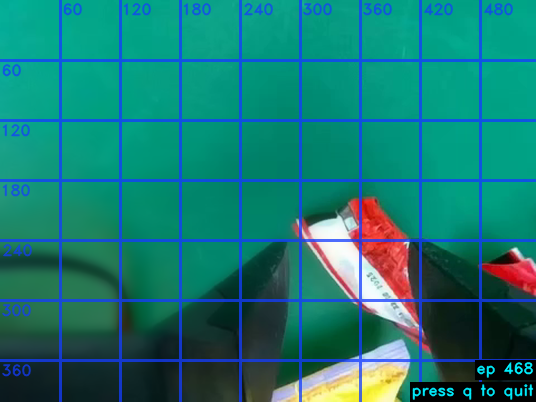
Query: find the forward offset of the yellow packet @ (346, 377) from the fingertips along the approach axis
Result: 9 millimeters.
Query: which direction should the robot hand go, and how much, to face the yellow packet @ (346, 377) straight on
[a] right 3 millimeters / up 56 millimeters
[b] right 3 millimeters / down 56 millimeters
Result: b
